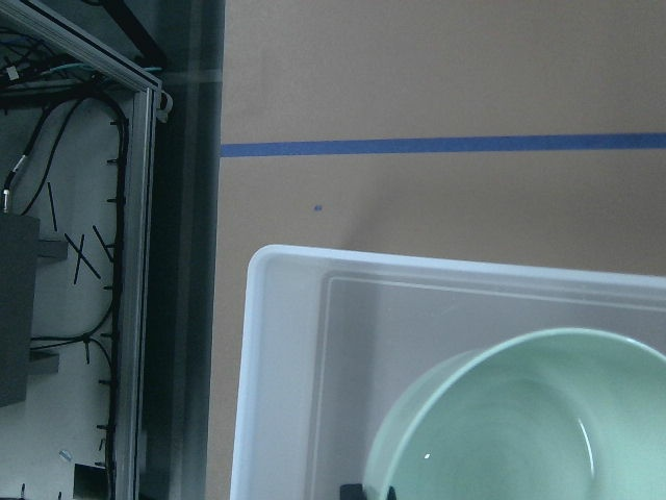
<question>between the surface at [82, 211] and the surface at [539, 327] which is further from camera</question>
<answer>surface at [82, 211]</answer>
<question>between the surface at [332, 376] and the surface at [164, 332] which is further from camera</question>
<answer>surface at [164, 332]</answer>
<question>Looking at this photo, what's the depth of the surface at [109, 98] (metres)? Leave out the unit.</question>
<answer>1.22</answer>
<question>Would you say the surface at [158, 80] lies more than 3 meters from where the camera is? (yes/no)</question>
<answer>no</answer>
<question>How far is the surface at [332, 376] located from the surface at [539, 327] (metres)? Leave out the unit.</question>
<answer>0.14</answer>
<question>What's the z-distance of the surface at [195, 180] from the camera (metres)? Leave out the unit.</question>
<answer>1.29</answer>
